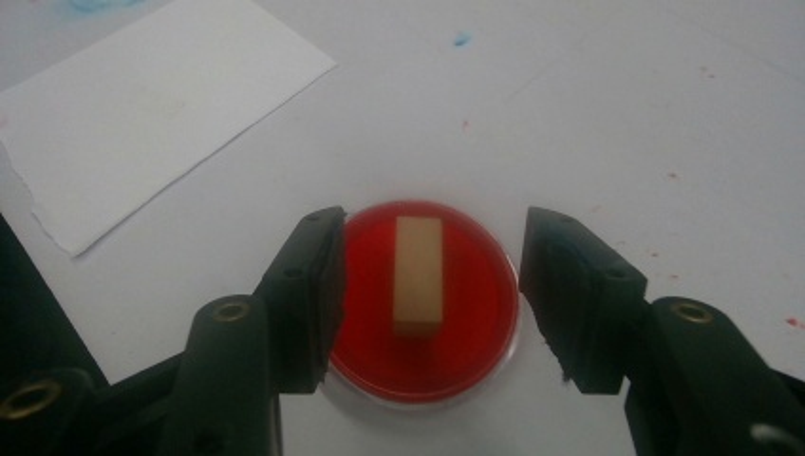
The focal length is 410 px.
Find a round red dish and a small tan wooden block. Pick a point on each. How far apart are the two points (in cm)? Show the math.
Round red dish: pixel (475, 295), depth ≈ 15.1 cm
Small tan wooden block: pixel (418, 276), depth ≈ 12.8 cm
Difference in the image plane ≈ 2.4 cm
Depth difference = 15.1 − 12.8 = 2.3 cm
Distance = √(difference in the image plane² + depth difference²) = √(2.4² + 2.3²) = 3.3 cm
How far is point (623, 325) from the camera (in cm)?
7.3
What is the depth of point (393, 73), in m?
0.219
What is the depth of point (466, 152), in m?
0.197
